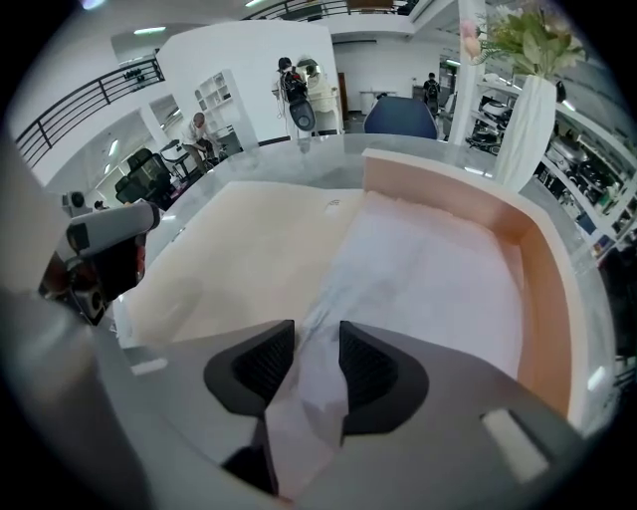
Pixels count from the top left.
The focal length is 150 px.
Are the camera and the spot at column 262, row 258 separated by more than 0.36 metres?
No.
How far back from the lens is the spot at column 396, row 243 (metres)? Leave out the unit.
0.133
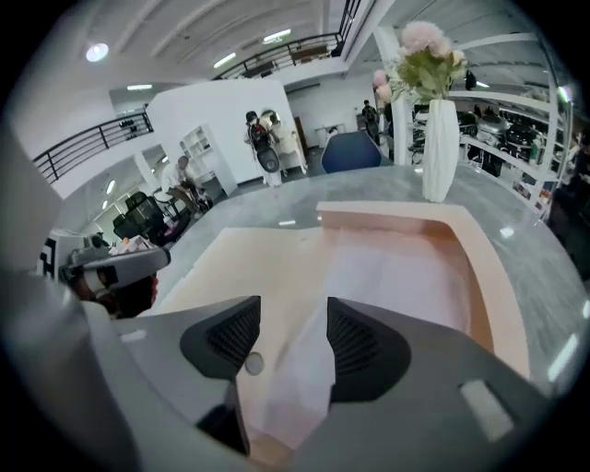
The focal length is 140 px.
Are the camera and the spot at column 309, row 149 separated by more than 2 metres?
Yes.
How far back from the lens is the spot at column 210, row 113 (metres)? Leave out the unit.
2.424
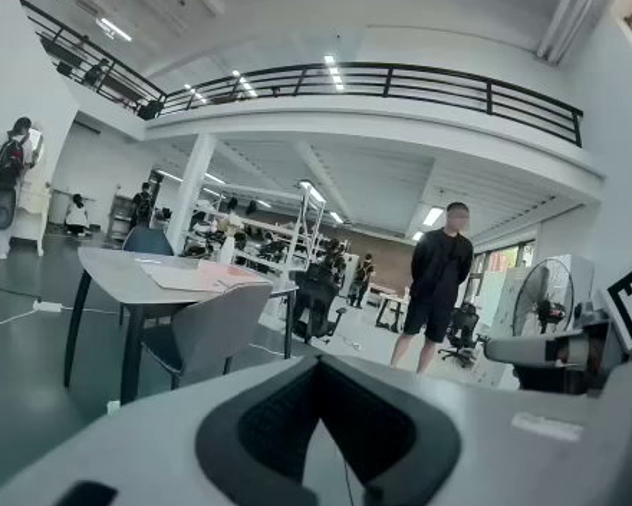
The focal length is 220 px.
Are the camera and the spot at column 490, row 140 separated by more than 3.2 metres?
No.
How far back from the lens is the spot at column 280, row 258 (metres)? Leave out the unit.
2.618
